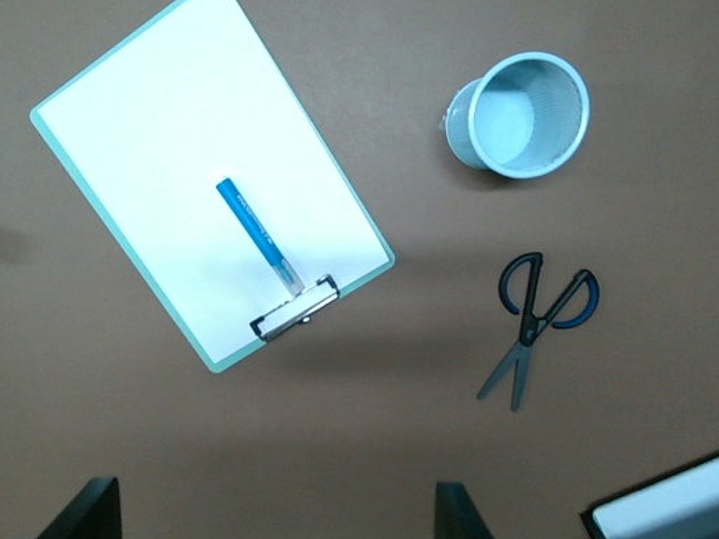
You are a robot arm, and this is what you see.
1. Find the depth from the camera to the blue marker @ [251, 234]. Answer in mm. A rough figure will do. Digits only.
511
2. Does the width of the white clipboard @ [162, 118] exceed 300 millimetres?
No.
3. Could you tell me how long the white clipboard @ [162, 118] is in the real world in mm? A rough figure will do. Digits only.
313
